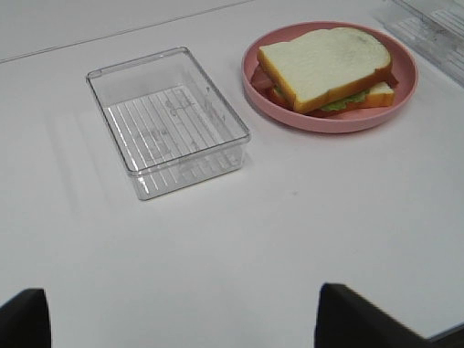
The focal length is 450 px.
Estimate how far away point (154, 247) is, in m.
0.435
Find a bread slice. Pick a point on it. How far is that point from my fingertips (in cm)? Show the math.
Where the fingertips would meet: at (180, 317), depth ≈ 12.1 cm
Bread slice: at (325, 66), depth ≈ 52.8 cm
Ahead = object depth - fingertip depth = 52.8 - 12.1 = 40.7 cm
Right of the fingertips ≈ 16.8 cm
Down from the fingertips ≈ -18.7 cm
Total distance = √(ahead² + right² + down²) = √(40.7² + 16.8² + (-18.7)²) = 47.8 cm
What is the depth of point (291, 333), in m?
0.370
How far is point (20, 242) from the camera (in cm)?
44.8
